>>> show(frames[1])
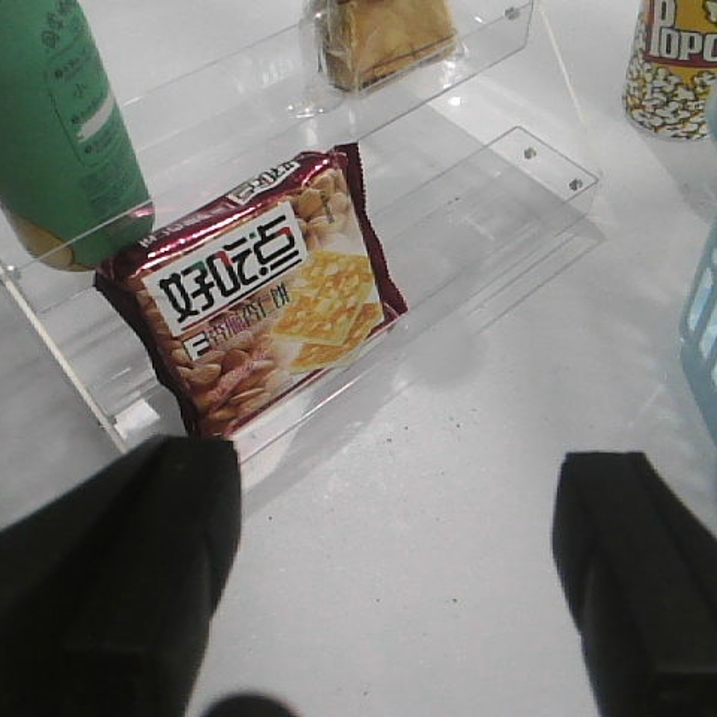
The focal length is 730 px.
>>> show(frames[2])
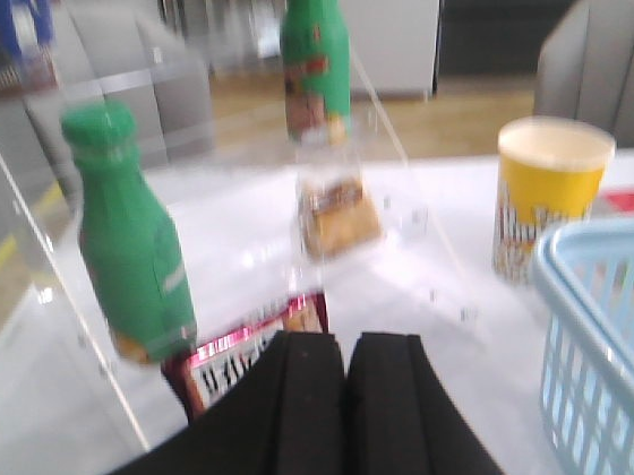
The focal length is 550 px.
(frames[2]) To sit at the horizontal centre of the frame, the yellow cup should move left.
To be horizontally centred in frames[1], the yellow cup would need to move left.
